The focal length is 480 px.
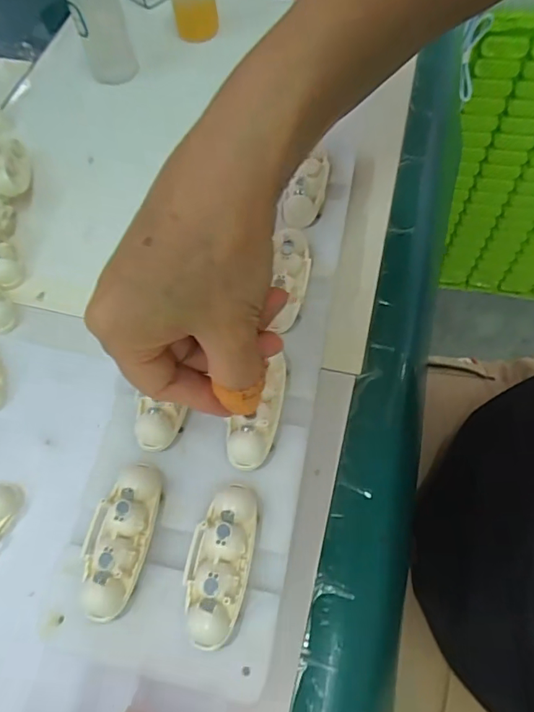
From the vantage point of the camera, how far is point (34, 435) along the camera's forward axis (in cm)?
26.1

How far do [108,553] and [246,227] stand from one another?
0.478 ft

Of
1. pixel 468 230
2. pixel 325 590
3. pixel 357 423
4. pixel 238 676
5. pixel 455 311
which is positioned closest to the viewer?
pixel 238 676

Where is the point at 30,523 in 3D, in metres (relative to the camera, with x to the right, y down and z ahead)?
(-0.121, 0.085, 0.243)

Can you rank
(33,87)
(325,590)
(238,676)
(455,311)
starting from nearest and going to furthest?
(238,676)
(325,590)
(33,87)
(455,311)

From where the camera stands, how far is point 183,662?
0.640 feet

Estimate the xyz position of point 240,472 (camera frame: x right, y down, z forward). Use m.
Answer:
(-0.013, 0.055, 0.228)

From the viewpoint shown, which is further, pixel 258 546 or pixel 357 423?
pixel 357 423

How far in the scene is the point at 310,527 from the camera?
239 mm

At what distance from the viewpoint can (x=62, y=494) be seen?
0.248 meters

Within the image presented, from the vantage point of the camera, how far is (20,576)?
0.232 meters

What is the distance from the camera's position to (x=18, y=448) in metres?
0.259

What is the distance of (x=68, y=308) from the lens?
297 mm

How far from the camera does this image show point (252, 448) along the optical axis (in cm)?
22.1

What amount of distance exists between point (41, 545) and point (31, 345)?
11.6 cm

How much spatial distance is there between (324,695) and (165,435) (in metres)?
0.130

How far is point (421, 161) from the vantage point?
339 millimetres

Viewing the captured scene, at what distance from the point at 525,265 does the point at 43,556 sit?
46.84 inches

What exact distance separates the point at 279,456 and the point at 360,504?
0.048 meters

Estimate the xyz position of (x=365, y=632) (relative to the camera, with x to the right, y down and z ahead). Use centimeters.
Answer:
(5.0, 14.1, 25.0)

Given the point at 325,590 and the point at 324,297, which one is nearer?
the point at 325,590

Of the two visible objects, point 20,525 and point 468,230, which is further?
point 468,230

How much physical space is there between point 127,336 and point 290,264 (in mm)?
120
